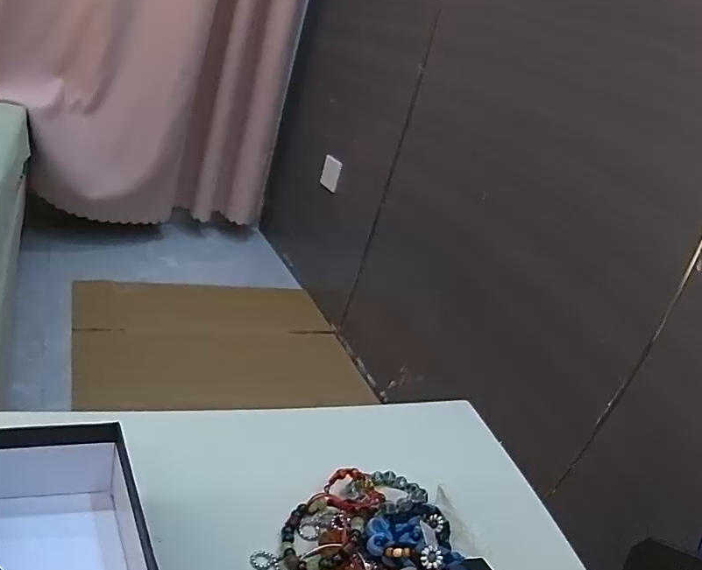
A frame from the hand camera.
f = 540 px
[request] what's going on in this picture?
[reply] a white table holds a pile of colorful beaded bracelets and an open box with black edges, with a flat brown sheet on the floor, a pink curtain and a dark wall behind it.
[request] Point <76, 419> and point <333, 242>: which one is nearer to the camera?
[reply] Point <76, 419>.
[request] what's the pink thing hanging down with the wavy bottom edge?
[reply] it's a curtain.
